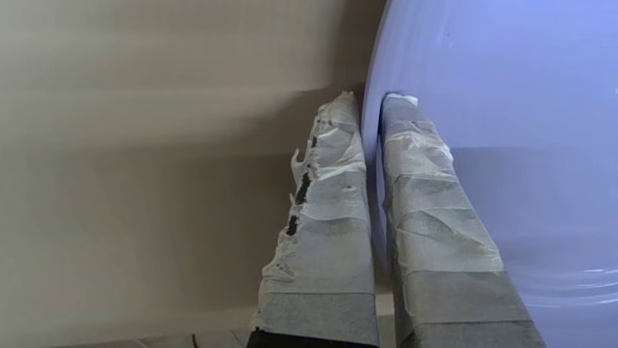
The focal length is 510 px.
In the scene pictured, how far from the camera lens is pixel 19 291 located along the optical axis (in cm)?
15.3

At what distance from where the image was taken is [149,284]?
16.0cm

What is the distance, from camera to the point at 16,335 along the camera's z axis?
0.533ft

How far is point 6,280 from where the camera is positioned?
0.493ft

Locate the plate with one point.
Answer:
(608, 91)
